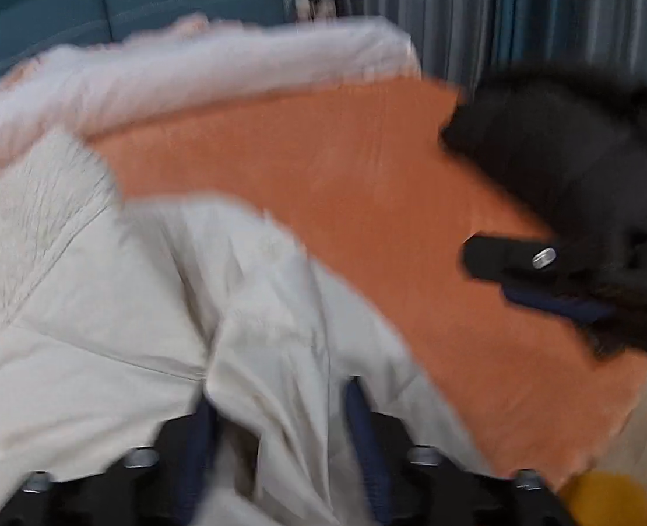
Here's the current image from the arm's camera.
Input: what depth is the rolled white duvet seen at <164, 77> at
Answer in m.
Output: Its depth is about 0.736 meters.
Input: Looking at this photo, what's the depth of point <467, 288>? Answer in m.
Output: That's 0.354 meters.
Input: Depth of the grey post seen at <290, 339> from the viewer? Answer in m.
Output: This photo doesn't show any grey post.
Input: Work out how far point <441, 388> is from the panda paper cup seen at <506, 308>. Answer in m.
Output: This image doesn't seem to have a panda paper cup in it.
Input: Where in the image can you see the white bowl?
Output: I can't spot any white bowl.
Input: Point to the orange bed.
Output: <338, 182>
